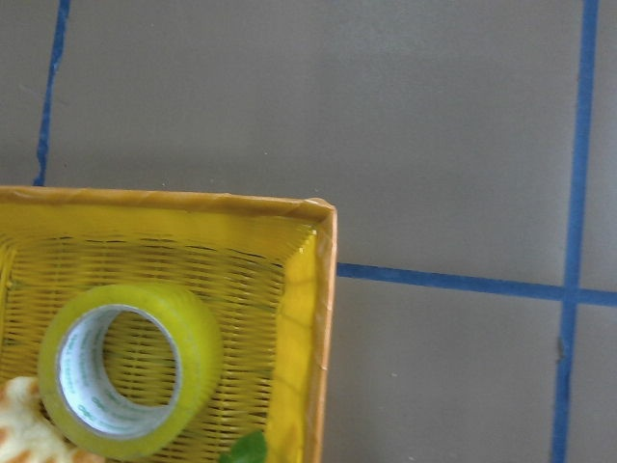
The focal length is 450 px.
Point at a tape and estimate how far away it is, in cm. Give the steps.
Location: (108, 424)
Endpoints: (39, 371), (220, 371)
Size in the image = 220 − 39 = 181 px
Physical size ≈ 11.5 cm
Depth = focal length × physical size ÷ size in the image = 450 × 11.5 ÷ 181 = 28.6 cm
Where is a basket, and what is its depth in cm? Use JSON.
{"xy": [255, 256], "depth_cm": 32.2}
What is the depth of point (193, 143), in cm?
34.4
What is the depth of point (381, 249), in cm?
32.3
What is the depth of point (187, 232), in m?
0.311
